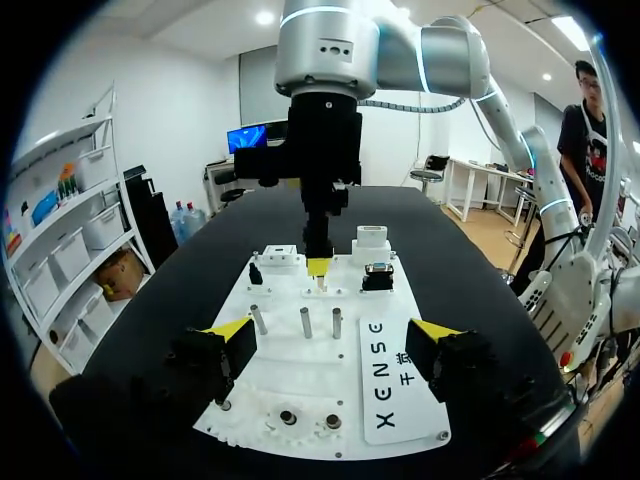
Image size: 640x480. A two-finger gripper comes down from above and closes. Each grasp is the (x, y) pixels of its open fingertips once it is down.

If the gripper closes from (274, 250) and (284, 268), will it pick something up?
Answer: Yes

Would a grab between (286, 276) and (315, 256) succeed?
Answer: No

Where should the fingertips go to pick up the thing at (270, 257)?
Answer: [[260, 254], [309, 255]]

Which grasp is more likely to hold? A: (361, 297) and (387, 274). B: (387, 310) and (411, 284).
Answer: A

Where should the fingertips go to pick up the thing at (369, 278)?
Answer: [[355, 275], [402, 293]]

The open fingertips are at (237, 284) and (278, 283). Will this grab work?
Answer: Yes

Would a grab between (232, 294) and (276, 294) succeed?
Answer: No

